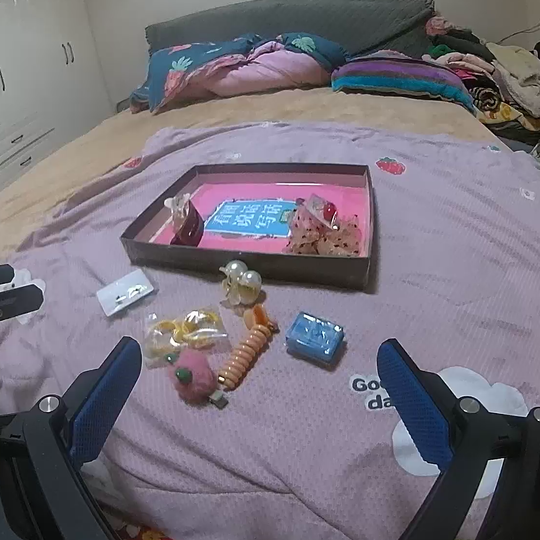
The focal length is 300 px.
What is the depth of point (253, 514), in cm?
16.2
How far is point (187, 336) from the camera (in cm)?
26.3
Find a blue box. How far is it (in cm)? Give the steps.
Pixel: (315, 339)
Edge pixels: (306, 361), (322, 318)
Size in the image = sqrt((322 - 306)^2 + (361 - 318)^2) = 46 px
Actual size: about 3.8 cm
Depth = focal length * actual size / size in the image = 300 * 3.8 / 46 = 24.8 cm
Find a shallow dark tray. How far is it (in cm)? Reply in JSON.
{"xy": [294, 268], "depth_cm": 29.6}
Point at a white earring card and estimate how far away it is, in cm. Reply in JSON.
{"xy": [126, 298], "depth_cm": 31.1}
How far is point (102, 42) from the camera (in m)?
2.002
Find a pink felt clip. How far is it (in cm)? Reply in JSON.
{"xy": [194, 373], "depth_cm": 21.4}
